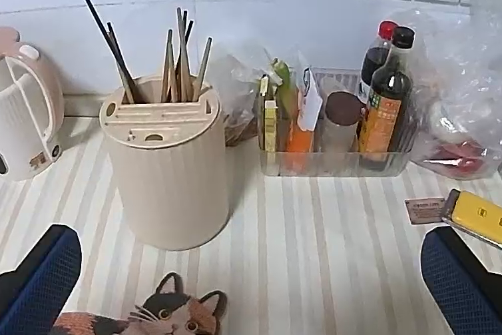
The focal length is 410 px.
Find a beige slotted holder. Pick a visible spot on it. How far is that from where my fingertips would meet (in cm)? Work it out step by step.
Where the fingertips would meet: pixel (256, 224), depth ≈ 12.9 cm
Beige slotted holder: pixel (166, 150), depth ≈ 44.0 cm
Ahead = object depth - fingertip depth = 44.0 - 12.9 = 31.1 cm
Right of the fingertips ≈ -9.6 cm
Down from the fingertips ≈ 0.7 cm
Distance = √(ahead² + right² + down²) = √(31.1² + (-9.6)² + 0.7²) = 32.6 cm
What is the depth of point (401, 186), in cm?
65.9
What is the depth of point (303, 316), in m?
0.486
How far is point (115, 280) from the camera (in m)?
0.514
